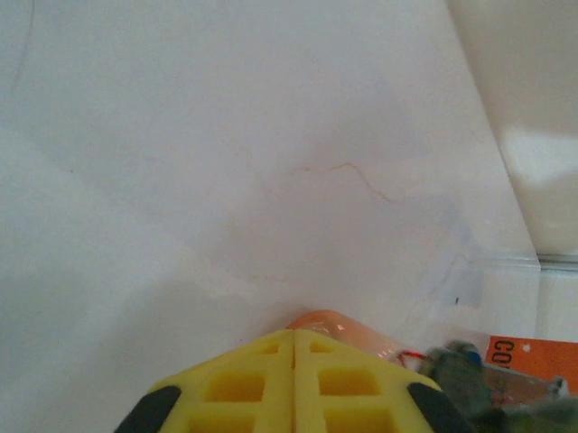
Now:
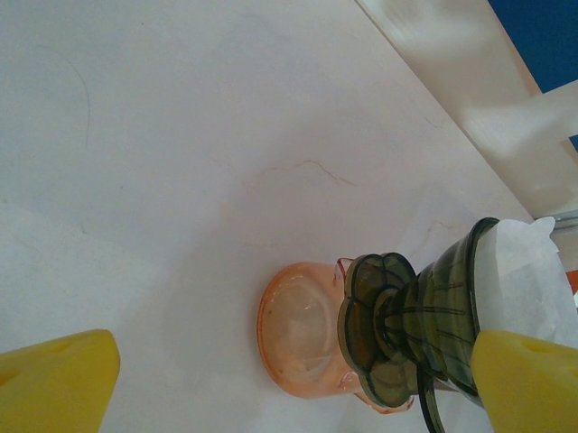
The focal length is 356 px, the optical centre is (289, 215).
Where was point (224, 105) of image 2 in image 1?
[257, 63]
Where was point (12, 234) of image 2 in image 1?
out of view
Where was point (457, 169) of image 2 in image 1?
[488, 193]
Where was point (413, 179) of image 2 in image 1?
[448, 201]
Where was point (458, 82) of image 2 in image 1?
[514, 94]
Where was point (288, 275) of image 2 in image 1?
[299, 325]
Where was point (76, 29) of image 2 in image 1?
out of view
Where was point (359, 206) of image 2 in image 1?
[392, 230]
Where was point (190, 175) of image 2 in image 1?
[189, 164]
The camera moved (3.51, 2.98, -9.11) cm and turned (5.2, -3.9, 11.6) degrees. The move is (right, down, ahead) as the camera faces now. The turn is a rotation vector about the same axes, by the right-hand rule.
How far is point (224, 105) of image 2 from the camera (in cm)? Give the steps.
Match in image 1: (257, 63)
Lens distortion: small
Corrected for the turn = (257, 63) rotated by (-5.2, 3.9, -11.6) degrees = (256, 107)
Parallax in x = 256 - 224 = 32 px
Pixels from centre = 256 - 289 = -33 px
Depth = (focal length * move right - pixels from centre * move ahead) / parallax = (356 * 3.51 - (-33) * (-9.11)) / 32 = (1249.56 - 300.63) / 32 = 948.93 / 32 = 29.7 cm
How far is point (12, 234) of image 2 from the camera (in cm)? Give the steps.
Match in image 1: out of view, so can't triangulate
Depth by eye: about 18.5 cm
